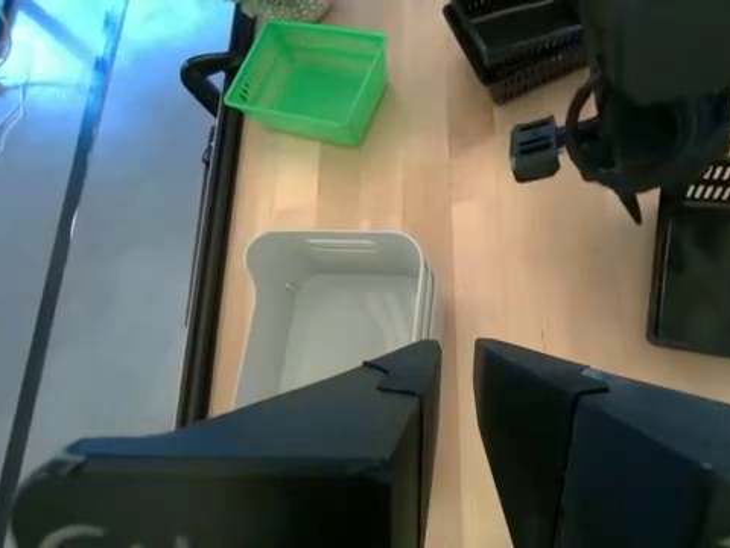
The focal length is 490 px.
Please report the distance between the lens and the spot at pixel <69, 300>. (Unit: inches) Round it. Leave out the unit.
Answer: 63
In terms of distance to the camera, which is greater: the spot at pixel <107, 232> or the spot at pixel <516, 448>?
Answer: spot at pixel <107, 232>
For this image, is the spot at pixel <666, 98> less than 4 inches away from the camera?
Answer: No
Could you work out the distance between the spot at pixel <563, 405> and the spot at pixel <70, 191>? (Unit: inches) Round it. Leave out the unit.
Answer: 79
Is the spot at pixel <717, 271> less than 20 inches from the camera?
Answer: Yes
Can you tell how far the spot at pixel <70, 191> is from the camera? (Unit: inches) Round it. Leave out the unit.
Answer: 70
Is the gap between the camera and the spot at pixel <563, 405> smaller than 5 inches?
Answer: Yes
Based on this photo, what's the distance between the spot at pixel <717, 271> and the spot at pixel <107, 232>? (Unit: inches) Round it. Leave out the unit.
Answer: 67
